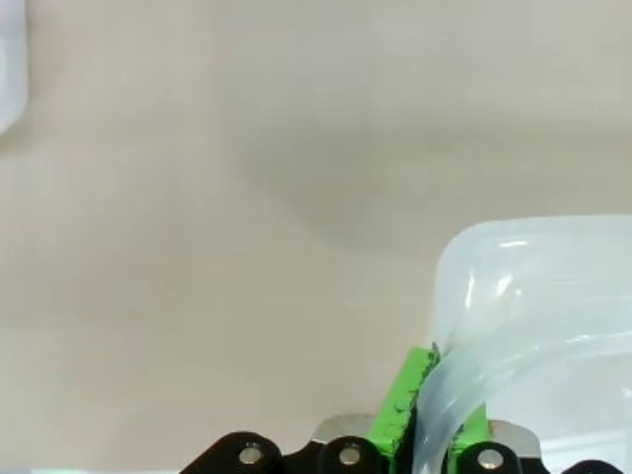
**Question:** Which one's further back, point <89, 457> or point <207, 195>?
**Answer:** point <89, 457>

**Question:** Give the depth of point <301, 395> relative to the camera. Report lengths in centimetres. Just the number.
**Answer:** 41.1

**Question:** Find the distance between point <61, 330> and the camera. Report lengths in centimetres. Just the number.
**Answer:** 40.1

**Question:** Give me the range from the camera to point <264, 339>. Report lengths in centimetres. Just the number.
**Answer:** 39.6

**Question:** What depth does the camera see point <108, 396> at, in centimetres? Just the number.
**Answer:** 41.8

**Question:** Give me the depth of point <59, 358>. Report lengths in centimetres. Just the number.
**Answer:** 40.9

